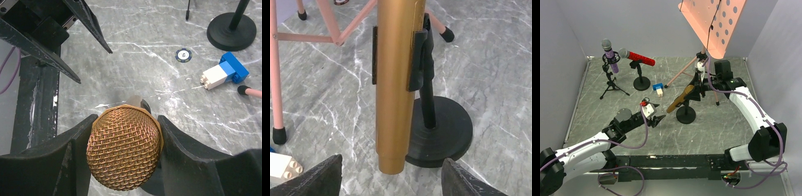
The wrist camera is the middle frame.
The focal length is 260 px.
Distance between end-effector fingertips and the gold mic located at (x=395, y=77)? Approx. 7.3 centimetres
